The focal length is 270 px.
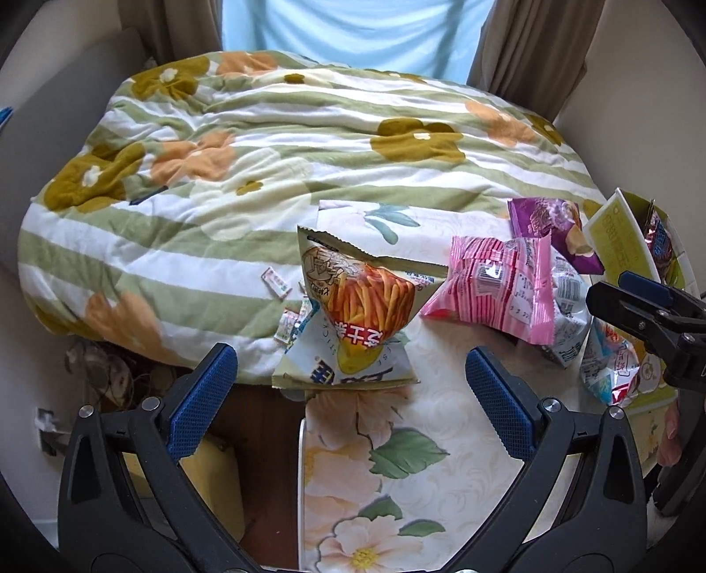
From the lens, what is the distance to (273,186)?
0.548m

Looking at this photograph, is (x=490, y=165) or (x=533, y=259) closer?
(x=533, y=259)

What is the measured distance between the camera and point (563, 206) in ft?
0.814

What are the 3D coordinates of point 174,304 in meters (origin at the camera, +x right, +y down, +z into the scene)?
(-0.333, 0.066, 0.429)

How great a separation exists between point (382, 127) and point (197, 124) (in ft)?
1.873

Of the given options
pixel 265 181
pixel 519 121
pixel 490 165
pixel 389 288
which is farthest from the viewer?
pixel 519 121

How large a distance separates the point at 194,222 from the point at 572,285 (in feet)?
2.059

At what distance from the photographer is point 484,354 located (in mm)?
96

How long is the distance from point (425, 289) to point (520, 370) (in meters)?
0.155

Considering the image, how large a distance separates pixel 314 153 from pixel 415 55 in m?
0.981

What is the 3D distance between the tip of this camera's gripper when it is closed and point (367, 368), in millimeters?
51

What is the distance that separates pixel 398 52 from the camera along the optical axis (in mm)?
1005

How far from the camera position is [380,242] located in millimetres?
285

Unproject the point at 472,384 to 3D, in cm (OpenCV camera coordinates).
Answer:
(5.1, 4.9, 10.0)

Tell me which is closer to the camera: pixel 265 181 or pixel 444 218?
pixel 444 218

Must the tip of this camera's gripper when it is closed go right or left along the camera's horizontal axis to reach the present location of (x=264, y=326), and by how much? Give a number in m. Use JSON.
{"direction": "left", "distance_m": 0.150}

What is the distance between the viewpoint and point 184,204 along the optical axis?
50.1 centimetres

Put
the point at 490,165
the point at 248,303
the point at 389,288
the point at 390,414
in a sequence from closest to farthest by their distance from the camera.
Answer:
the point at 389,288, the point at 390,414, the point at 248,303, the point at 490,165

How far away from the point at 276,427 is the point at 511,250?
0.868 metres

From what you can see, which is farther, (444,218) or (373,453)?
(444,218)

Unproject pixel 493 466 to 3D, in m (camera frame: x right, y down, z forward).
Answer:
(0.134, 0.188, 0.180)

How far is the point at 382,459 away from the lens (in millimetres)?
184

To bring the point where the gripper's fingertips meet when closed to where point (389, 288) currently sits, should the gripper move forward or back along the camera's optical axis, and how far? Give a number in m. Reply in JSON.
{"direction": "forward", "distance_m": 0.046}

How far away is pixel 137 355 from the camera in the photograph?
2.275ft

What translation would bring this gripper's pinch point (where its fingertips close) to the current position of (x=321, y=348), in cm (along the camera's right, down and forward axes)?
(-2.2, 2.4, 6.4)

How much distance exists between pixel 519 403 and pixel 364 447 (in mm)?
167

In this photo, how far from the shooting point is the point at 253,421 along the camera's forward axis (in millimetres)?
763
